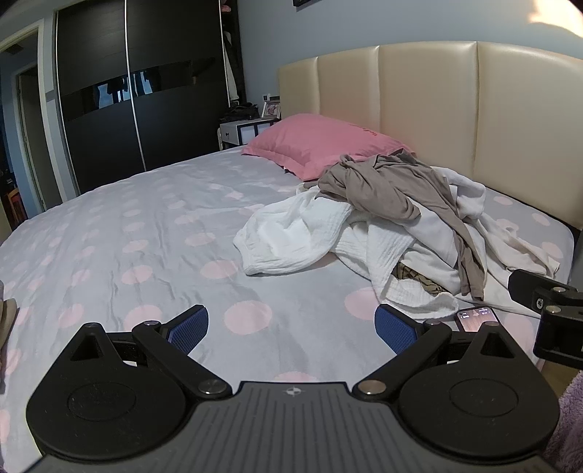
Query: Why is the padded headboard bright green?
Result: The padded headboard isn't green; it is cream.
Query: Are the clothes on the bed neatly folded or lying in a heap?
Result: They are lying in a loose, rumpled heap.
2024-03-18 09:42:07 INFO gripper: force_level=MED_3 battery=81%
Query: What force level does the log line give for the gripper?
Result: The log line gives the gripper's force level as MED_3.
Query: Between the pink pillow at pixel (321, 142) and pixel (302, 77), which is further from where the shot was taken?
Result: Pixel (302, 77)
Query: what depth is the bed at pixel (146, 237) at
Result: Approximately 64.8 centimeters
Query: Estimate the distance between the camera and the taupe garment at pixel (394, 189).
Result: Approximately 43.6 centimeters
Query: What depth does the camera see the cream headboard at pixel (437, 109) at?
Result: Approximately 82.5 centimeters
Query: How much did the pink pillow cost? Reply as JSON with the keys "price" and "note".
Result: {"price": null, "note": "The photo can't show what the pillow cost."}
